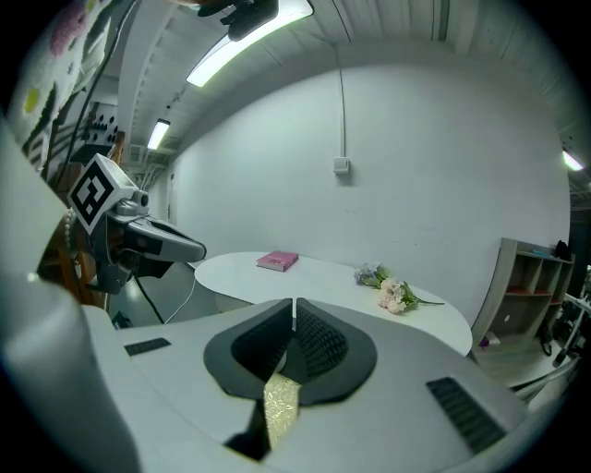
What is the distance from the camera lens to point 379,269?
1.658 ft

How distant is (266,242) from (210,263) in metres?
0.467

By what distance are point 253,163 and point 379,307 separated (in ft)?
4.089

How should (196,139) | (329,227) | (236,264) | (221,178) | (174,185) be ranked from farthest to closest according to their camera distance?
1. (174,185)
2. (196,139)
3. (221,178)
4. (329,227)
5. (236,264)

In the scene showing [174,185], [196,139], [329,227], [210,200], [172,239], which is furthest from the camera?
[174,185]

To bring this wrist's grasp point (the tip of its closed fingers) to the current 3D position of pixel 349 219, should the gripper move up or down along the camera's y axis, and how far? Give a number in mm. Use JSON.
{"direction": "up", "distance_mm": 126}

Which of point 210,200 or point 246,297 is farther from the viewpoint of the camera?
point 210,200

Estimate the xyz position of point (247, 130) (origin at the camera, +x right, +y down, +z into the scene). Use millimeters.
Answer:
(-470, -972, 1107)

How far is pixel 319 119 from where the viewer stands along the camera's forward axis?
75.6cm

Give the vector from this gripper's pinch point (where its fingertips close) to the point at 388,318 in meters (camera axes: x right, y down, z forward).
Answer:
(0.273, 0.195, 0.215)

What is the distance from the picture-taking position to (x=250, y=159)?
1.090 meters

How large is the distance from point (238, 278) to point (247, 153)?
1.079m

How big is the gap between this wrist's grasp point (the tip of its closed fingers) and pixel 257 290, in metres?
0.408

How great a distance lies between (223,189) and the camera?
4.375 feet

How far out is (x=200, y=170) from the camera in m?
1.659

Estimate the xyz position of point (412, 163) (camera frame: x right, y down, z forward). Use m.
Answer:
(0.576, -0.343, 0.530)

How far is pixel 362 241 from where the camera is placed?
0.698 metres

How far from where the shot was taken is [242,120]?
3.750 feet

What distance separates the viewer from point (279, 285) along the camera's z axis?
1.668 feet

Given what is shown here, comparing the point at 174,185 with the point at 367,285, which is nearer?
the point at 367,285

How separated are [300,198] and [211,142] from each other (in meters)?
1.628

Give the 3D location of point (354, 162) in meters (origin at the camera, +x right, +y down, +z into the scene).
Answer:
(0.318, -0.390, 0.686)

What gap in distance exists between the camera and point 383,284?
1.375ft

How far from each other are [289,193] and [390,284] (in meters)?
0.763

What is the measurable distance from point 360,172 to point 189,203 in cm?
243.5

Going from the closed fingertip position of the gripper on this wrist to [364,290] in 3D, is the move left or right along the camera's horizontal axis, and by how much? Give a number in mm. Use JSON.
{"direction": "right", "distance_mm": 269}

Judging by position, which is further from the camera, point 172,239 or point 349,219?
point 349,219
